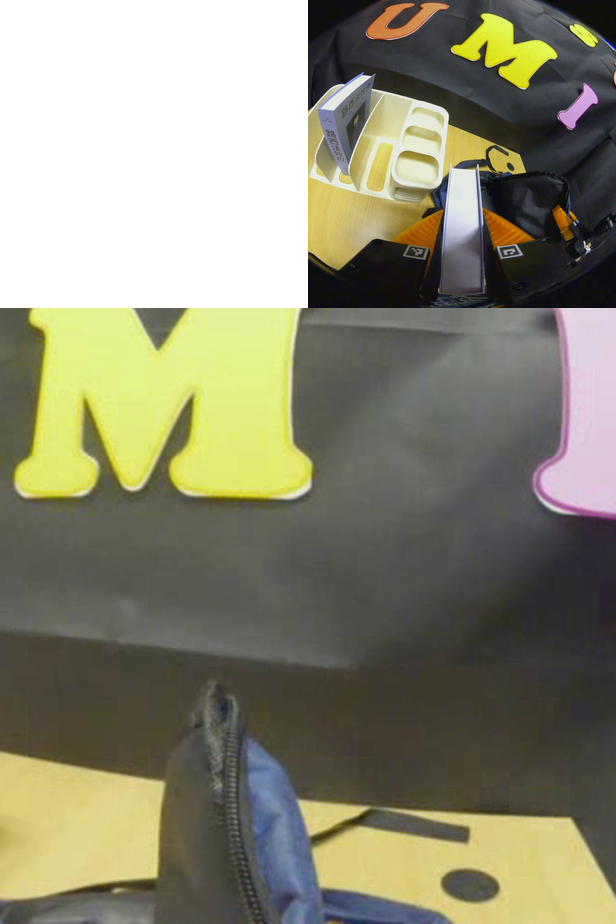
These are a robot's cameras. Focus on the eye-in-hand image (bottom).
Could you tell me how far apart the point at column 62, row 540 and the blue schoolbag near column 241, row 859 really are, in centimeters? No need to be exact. 59 centimeters.
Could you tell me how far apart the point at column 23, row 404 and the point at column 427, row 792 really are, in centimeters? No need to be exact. 69 centimeters.
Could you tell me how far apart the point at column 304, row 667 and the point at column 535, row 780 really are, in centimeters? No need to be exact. 28 centimeters.
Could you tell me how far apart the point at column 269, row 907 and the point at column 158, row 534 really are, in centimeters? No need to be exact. 55 centimeters.
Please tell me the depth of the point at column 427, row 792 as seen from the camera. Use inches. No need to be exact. 25 inches.
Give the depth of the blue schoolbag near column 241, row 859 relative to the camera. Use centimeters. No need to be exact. 13 centimeters.
